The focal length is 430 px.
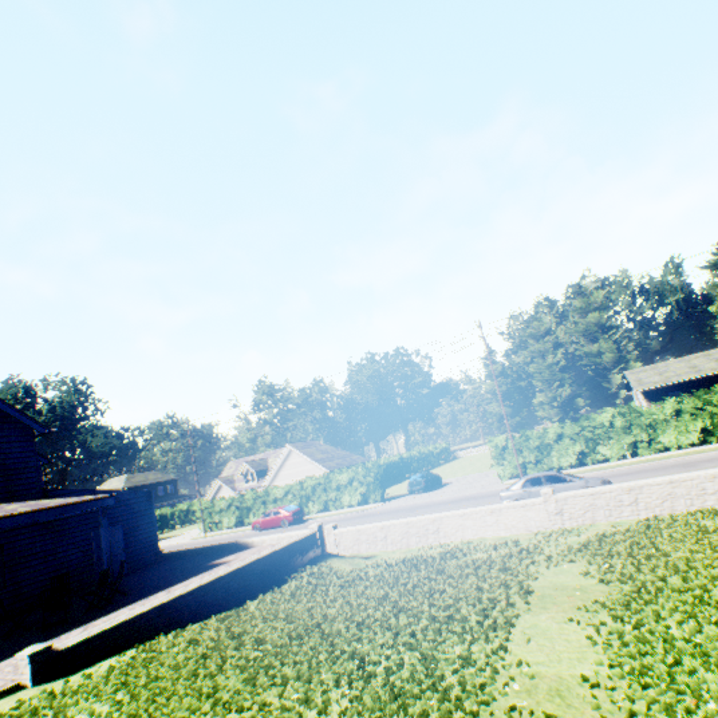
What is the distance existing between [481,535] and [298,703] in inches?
504

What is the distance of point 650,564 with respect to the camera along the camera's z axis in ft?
26.9

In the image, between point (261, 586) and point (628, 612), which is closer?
point (628, 612)

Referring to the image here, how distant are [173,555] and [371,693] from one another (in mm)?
19521

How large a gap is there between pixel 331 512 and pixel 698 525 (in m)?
30.5

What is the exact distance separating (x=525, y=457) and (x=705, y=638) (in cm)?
2774

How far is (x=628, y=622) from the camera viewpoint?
5620 mm

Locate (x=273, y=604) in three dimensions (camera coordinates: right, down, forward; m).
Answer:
(-2.25, 6.65, 11.41)

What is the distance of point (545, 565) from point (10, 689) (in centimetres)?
1174

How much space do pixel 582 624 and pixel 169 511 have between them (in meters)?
71.4

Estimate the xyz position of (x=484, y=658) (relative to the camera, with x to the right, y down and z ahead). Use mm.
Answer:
(1671, 3997, 5429)

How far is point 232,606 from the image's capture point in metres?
13.1

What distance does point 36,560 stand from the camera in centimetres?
1790

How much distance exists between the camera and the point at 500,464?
31.8 metres

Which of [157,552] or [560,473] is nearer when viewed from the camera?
[560,473]

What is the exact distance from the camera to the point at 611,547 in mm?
10763

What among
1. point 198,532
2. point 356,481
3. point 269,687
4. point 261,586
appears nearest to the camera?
point 269,687

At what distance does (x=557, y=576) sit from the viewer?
29.5 feet

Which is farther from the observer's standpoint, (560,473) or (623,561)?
(560,473)

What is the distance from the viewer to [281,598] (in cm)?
1226

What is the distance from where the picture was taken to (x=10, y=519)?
44.1 ft

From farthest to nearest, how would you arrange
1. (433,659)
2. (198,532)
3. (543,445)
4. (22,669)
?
(198,532) → (543,445) → (22,669) → (433,659)

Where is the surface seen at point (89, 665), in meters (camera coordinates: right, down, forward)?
(-5.83, 6.69, 9.43)
